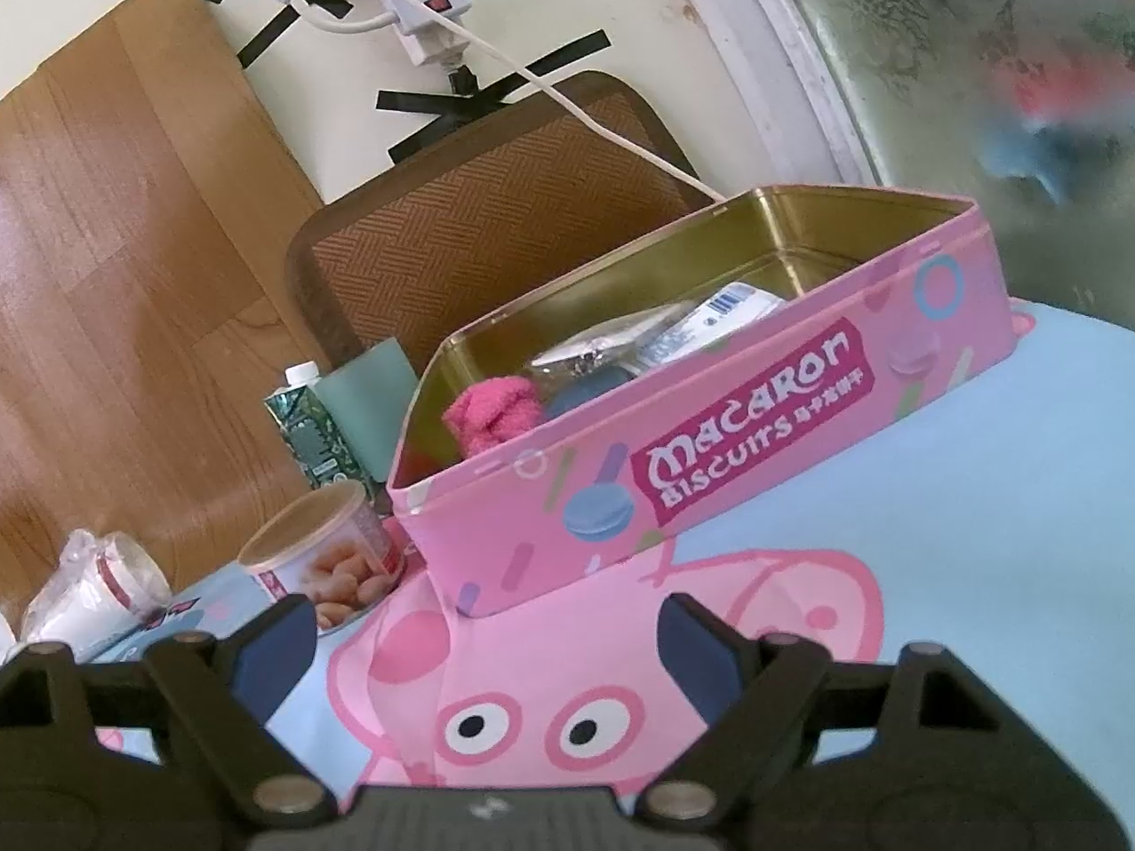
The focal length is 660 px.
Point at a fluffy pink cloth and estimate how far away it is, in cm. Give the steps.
Pixel: (492, 411)
Endpoints: (451, 431), (535, 392)
Span in the image = sqrt((535 - 451)**2 + (431 - 392)**2) = 93 px
Real span ~ 5.2 cm
Depth = focal length * real span / span in the image = 660 * 5.2 / 93 = 36.9 cm
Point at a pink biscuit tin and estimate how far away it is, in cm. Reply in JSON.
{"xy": [898, 311], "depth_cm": 21.8}
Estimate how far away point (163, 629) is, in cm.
49.3
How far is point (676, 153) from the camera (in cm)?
52.5
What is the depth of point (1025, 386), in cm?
20.1
